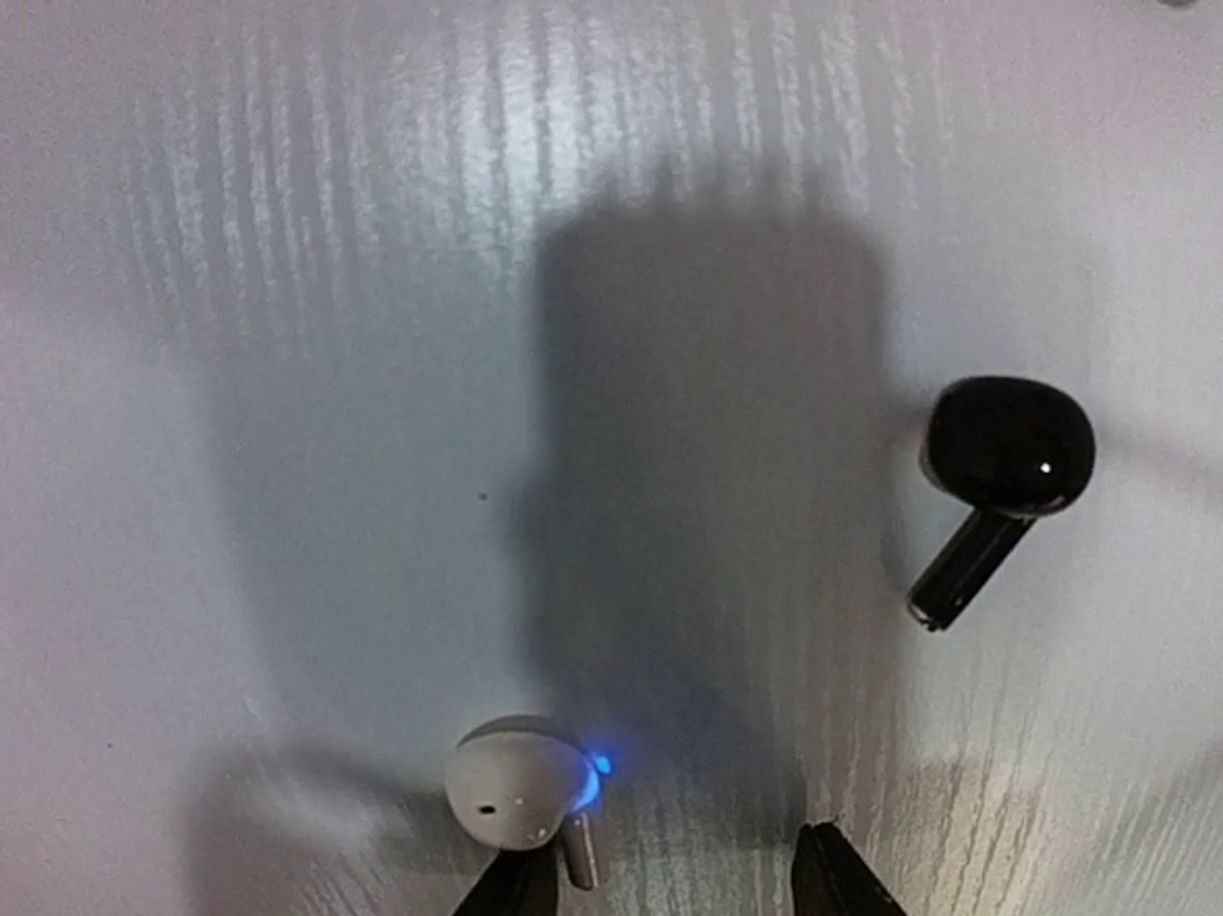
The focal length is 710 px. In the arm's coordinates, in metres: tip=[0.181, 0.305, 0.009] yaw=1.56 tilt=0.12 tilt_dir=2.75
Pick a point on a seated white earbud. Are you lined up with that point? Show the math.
Seated white earbud: pixel (523, 786)
Going straight down, the gripper lands at: (674, 852)
Offset right in the picture ~ -0.019 m
Offset up in the picture ~ 0.019 m
Picture right, in the arm's axes = (cos(yaw), sin(yaw)) = (cos(1.56), sin(1.56)) = (0.011, 1.000)
Picture up, in the arm's axes = (-sin(yaw), cos(yaw)) = (-1.000, 0.011)
Move = offset right * picture right + offset up * picture up = -0.019 * (0.011, 1.000) + 0.019 * (-1.000, 0.011) = (-0.019, -0.019) m
New position = tip + move = (0.181, 0.305) + (-0.019, -0.019) = (0.162, 0.286) m
Length of the move = sqrt((-0.019)**2 + (-0.019)**2) = 0.027 m
Lined up (within 0.02 m)? 0.027 >= 0.02, so no
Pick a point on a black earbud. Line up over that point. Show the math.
Black earbud: pixel (1010, 444)
Going straight down, the gripper lands at: (674, 852)
Offset right in the picture ~ 0.035 m
Offset up in the picture ~ 0.061 m
Picture right, in the arm's axes = (cos(yaw), sin(yaw)) = (cos(1.56), sin(1.56)) = (0.011, 1.000)
Picture up, in the arm's axes = (-sin(yaw), cos(yaw)) = (-1.000, 0.011)
Move = offset right * picture right + offset up * picture up = 0.035 * (0.011, 1.000) + 0.061 * (-1.000, 0.011) = (-0.061, 0.036) m
New position = tip + move = (0.181, 0.305) + (-0.061, 0.036) = (0.120, 0.341) m
Length of the move = sqrt((-0.061)**2 + 0.036**2) = 0.071 m
Lined up already (within 0.02 m)? 0.071 >= 0.02, so no
